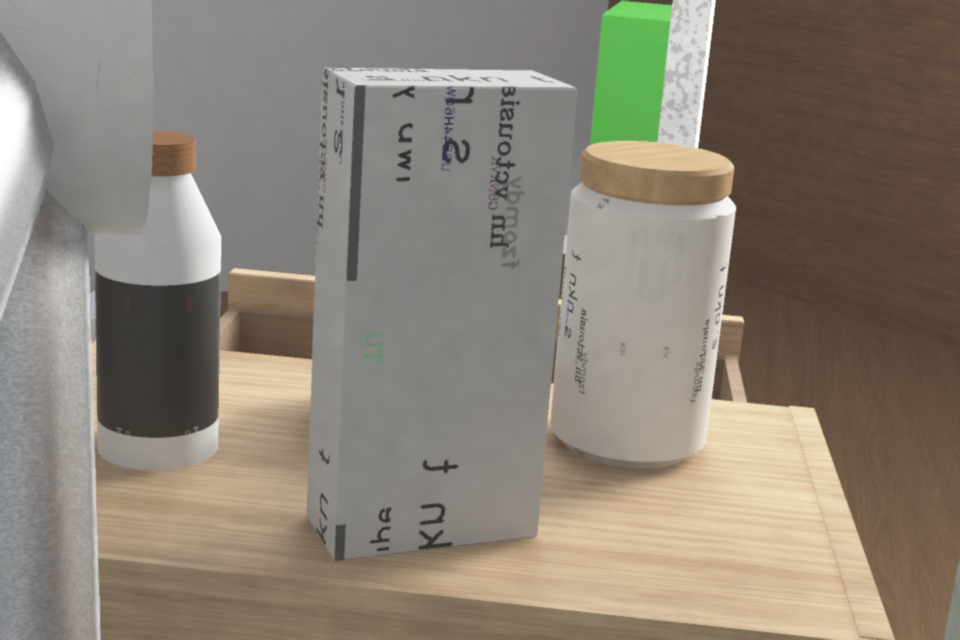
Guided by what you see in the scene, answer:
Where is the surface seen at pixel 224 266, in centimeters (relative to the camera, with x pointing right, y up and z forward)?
(-80.8, 16.9, 450.7)

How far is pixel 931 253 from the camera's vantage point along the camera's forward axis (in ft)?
14.715

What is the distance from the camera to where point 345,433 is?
1.720 feet

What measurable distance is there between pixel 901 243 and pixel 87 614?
4429 millimetres

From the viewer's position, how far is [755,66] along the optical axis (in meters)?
4.878

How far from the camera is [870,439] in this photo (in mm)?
3704

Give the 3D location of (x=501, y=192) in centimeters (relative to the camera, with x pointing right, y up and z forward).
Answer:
(0.8, 4.6, 51.7)

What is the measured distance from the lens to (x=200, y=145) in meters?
4.327

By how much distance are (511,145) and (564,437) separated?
183mm

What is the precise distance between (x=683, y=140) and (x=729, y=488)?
49.46 inches

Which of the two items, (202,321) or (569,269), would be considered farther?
(569,269)

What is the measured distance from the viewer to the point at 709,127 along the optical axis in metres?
5.067

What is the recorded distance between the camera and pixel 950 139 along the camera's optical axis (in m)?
4.376

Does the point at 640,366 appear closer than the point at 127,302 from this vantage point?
No

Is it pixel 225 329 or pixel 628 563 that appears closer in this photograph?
pixel 628 563

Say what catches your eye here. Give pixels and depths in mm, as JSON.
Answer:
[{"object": "jar", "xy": [642, 302], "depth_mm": 614}]

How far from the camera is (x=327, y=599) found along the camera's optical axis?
0.526 meters

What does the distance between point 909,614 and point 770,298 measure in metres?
2.177
